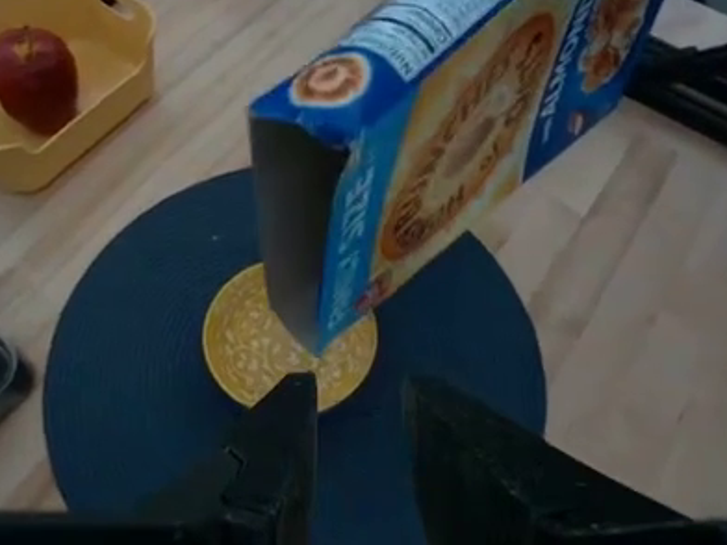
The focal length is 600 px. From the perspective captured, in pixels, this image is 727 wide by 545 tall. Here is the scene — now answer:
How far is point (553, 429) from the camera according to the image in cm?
47.2

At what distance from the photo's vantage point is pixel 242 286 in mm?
434

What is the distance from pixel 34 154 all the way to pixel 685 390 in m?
0.561

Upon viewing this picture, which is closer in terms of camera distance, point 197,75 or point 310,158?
point 310,158

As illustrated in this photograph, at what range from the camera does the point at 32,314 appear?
0.458m

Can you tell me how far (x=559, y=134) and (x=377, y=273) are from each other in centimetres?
17.6

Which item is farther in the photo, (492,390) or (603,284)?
(603,284)

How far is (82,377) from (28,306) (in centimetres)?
8.0

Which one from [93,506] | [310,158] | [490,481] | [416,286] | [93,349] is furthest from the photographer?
[416,286]

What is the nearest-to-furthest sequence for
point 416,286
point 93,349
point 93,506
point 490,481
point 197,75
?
point 490,481 → point 93,506 → point 93,349 → point 416,286 → point 197,75

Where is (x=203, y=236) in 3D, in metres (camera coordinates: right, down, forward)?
(-0.139, -0.031, 0.509)

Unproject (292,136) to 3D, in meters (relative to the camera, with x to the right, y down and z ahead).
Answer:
(-0.025, -0.047, 0.208)

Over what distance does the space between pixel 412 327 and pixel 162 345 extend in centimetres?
20.1

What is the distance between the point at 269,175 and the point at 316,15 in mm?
490

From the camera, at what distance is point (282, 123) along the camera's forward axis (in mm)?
206

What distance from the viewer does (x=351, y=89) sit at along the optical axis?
0.675 ft

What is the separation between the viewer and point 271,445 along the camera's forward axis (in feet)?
0.238

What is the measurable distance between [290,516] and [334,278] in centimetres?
20.3

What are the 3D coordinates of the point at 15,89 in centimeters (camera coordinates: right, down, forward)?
(-29.0, -15.3, 48.1)

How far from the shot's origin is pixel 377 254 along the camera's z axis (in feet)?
0.967

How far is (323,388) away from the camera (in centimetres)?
41.1

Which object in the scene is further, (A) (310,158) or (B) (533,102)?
(B) (533,102)

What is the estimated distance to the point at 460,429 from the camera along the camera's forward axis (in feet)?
0.262
